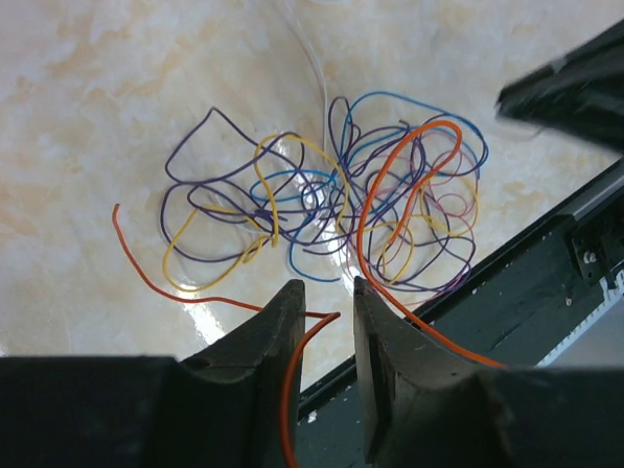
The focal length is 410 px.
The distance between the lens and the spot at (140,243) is 10 inches.
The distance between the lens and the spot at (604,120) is 7 inches.
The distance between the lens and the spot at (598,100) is 7 inches.
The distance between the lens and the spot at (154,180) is 10 inches.
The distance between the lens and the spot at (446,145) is 14 inches.
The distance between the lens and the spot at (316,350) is 13 inches.
